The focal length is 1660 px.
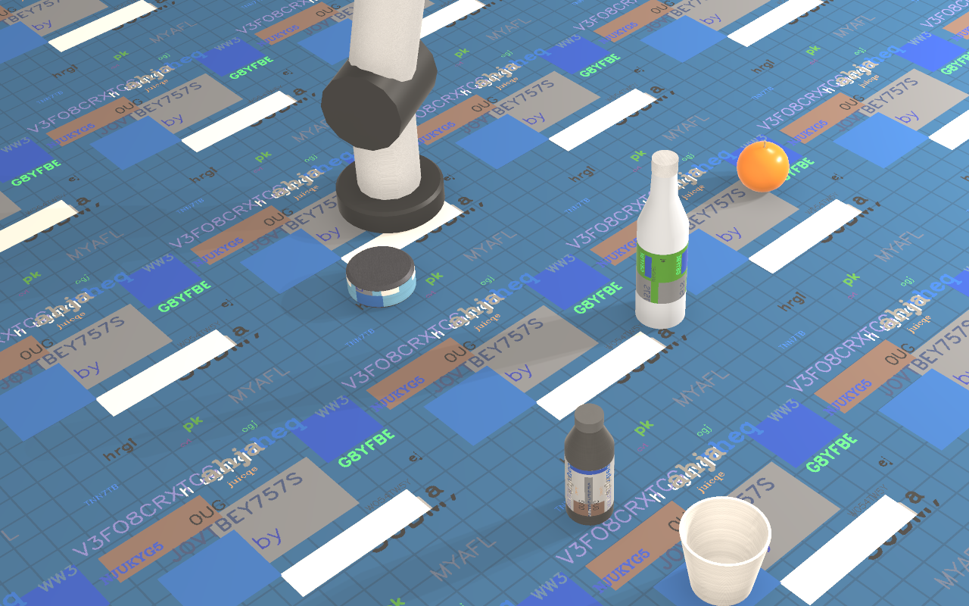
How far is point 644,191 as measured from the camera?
7.187 feet

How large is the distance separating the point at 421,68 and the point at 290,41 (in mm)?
501

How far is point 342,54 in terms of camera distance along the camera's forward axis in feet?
8.117

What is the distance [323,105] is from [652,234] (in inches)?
17.77

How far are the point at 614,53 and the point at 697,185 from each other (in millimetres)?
337

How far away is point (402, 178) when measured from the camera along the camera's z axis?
2130 millimetres

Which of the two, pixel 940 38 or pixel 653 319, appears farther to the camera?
pixel 940 38

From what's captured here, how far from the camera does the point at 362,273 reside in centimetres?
203.6

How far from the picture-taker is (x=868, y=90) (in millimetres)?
2341

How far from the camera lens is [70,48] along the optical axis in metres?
2.520

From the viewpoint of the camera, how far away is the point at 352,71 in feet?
6.614

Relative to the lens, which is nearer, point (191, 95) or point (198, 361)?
point (198, 361)

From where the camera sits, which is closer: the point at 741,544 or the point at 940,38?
the point at 741,544

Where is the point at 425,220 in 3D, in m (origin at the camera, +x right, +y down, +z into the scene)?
(-0.077, -0.106, 2.152)

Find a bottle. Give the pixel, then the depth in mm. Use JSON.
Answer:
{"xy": [589, 467], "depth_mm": 1702}

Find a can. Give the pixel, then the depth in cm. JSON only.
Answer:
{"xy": [381, 276], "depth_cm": 202.9}

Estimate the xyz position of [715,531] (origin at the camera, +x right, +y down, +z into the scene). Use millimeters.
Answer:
(236, 233, 1698)

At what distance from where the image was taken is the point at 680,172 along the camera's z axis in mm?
2218

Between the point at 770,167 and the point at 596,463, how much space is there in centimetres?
60.6
